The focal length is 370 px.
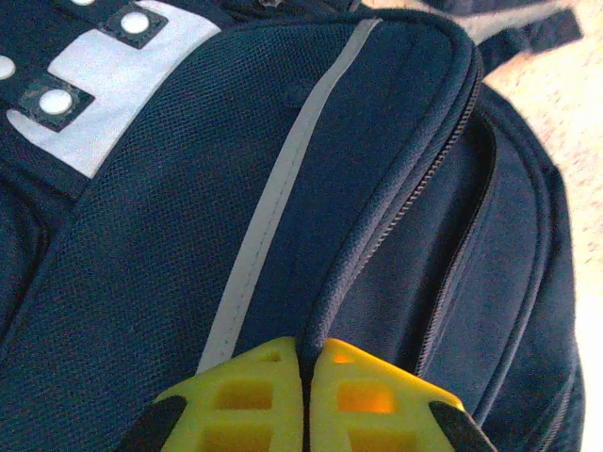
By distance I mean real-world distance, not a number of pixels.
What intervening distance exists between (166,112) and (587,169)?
0.280 meters

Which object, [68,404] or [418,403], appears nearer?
[418,403]

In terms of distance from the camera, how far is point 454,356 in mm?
150

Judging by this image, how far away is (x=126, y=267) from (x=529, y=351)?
18.4 centimetres

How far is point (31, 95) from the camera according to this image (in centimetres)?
17.1

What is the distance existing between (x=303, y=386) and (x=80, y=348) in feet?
0.348

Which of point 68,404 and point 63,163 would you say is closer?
point 68,404

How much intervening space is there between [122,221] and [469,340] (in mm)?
154

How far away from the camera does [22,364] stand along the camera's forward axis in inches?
5.47

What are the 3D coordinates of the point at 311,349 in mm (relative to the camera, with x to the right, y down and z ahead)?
(2, 28, 81)

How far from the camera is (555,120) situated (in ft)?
0.851

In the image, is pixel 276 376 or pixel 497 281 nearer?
pixel 276 376

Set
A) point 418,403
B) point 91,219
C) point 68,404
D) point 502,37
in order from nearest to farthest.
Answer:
point 418,403 → point 68,404 → point 91,219 → point 502,37

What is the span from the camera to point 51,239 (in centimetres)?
15.7

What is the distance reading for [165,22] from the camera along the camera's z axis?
0.196 m

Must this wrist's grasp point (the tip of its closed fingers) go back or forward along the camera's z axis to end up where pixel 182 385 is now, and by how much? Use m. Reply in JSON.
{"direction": "back", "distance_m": 0.026}

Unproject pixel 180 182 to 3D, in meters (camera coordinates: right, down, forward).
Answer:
(-0.051, -0.018, 0.155)

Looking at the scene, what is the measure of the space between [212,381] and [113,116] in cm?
14.9

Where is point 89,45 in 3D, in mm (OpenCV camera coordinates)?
(-109, -93, 187)

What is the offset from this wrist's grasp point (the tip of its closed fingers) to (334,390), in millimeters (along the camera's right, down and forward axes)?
(5, -4, -26)

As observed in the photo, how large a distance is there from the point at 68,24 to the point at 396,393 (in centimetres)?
23.3

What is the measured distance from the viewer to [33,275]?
15.3cm

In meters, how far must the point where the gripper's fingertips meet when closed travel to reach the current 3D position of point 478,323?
0.096

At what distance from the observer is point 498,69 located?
262 mm

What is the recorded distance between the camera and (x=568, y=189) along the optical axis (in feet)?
0.843

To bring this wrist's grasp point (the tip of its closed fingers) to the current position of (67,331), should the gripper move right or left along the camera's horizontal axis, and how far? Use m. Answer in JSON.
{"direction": "left", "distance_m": 0.092}

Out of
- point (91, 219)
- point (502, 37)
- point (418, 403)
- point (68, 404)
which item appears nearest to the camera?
point (418, 403)
